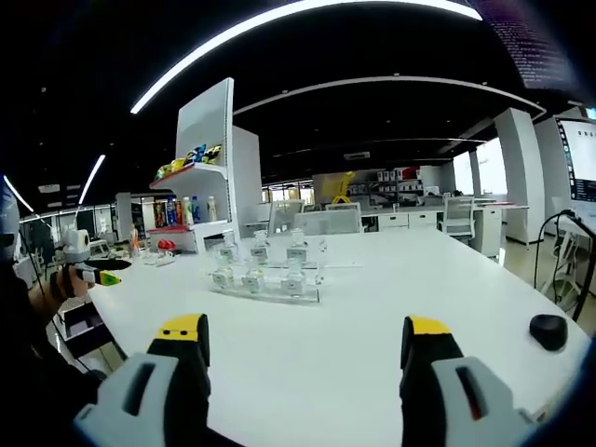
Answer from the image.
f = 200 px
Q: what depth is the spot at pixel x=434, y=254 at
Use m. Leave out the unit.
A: 0.607
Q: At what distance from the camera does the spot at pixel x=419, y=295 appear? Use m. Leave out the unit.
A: 0.366
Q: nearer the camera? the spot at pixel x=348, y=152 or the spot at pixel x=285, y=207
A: spot at pixel x=285, y=207
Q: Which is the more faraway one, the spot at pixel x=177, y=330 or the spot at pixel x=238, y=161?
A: spot at pixel x=238, y=161
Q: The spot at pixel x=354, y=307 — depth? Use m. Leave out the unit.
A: 0.374
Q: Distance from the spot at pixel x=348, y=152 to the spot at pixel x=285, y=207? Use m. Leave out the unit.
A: 4.615
